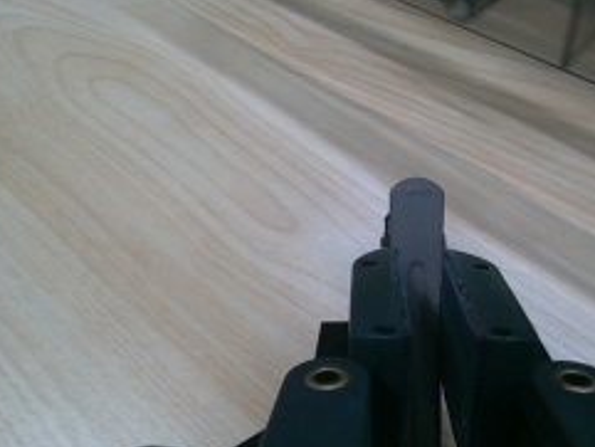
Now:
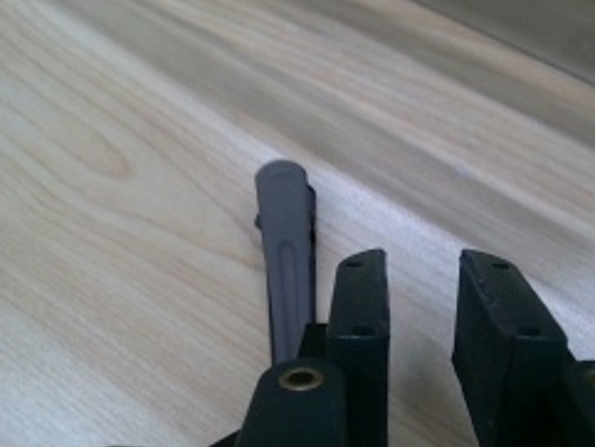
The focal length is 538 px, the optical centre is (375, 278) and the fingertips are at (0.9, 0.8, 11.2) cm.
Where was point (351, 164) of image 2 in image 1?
[515, 239]
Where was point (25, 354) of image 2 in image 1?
[179, 390]
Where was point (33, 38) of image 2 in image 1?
[218, 108]
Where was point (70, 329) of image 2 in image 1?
[225, 371]
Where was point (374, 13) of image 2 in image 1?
[534, 107]
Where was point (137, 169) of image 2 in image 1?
[302, 226]
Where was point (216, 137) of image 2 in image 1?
[380, 203]
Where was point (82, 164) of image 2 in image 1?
[252, 218]
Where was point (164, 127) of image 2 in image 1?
[330, 191]
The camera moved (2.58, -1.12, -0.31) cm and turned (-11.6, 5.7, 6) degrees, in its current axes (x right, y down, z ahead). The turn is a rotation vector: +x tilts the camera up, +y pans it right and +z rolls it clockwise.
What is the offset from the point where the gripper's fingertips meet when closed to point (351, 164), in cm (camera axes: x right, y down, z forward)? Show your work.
Match in image 1: (515, 239)
Lens distortion: small
Corrected for the turn = (515, 239) rotated by (11.6, -5.7, -6) degrees = (453, 116)
Shift in x = 453 - 351 = 102 px
Pixels from centre = 453 - 375 = 78 px
Depth = (focal length * move right - pixels from centre * move ahead) / shift = (538 * 2.58 - 78 * (-0.31)) / 102 = (1388.04 - (-24.18)) / 102 = 1412.22 / 102 = 13.8 cm
Right of the camera = (x - centre x) * depth / focal length = (351 - 375) * 13.8 / 538 = -0.6 cm
Down from the camera = (y - centre y) * depth / focal length = (164 - 278) * 13.8 / 538 = -2.9 cm
Offset = (right, down, depth) - fingertips = (-0.6, -2.9, 13.8) - (0.9, 0.8, 11.2) = (-1.5, -3.7, 2.6) cm
If I closed now, would that point be between the fingertips? no
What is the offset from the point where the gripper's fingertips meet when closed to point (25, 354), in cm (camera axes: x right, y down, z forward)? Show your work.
Match in image 1: (179, 390)
Lens distortion: small
Corrected for the turn = (179, 390) rotated by (11.6, -5.7, -6) degrees = (129, 305)
Shift in x = 129 - 25 = 104 px
Pixels from centre = 129 - 375 = -246 px
Depth = (focal length * move right - pixels from centre * move ahead) / shift = (538 * 2.58 - (-246) * (-0.31)) / 104 = (1388.04 - 76.26) / 104 = 1311.78 / 104 = 12.6 cm
Right of the camera = (x - centre x) * depth / focal length = (25 - 375) * 12.6 / 538 = -8.2 cm
Down from the camera = (y - centre y) * depth / focal length = (354 - 278) * 12.6 / 538 = 1.8 cm
Offset = (right, down, depth) - fingertips = (-8.2, 1.8, 12.6) - (0.9, 0.8, 11.2) = (-9.1, 1.0, 1.4) cm
If I closed now, would that point be between the fingertips? no
